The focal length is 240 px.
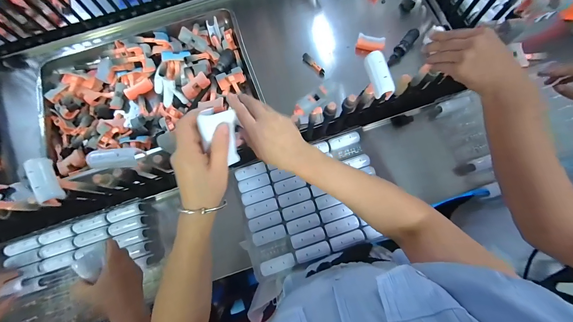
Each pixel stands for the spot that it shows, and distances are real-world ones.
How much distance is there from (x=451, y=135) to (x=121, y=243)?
2.695 feet

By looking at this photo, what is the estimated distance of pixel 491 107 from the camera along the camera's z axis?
0.341 metres

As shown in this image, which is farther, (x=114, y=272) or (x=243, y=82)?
(x=243, y=82)

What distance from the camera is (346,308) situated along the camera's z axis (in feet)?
0.867

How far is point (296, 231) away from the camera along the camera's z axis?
538mm

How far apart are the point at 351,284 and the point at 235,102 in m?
0.290

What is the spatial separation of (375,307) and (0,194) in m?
0.582

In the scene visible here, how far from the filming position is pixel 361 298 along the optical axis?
0.882 ft

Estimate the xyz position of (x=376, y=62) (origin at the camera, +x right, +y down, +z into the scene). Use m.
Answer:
(0.146, -0.159, 0.390)

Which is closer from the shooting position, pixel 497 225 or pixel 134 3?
pixel 497 225

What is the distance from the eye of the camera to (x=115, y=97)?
68.7 cm

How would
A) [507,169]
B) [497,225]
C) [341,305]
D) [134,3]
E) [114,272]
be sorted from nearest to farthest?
[341,305] < [507,169] < [114,272] < [497,225] < [134,3]

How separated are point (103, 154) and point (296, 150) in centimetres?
29.4

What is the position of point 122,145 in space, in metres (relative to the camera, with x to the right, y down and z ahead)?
(-0.432, -0.041, 0.637)

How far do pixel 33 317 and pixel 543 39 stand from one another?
1.490 metres

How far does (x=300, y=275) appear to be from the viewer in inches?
19.43

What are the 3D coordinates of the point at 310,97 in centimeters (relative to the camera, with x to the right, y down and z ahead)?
(3.9, -10.2, 39.0)

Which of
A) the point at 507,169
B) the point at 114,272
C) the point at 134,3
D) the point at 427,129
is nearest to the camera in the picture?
the point at 507,169

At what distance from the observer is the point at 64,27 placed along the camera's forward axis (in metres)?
0.757

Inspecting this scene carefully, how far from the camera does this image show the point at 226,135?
0.938 feet

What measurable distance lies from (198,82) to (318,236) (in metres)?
0.496

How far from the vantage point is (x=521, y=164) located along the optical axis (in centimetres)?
32.1

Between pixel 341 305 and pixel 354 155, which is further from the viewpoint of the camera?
pixel 354 155
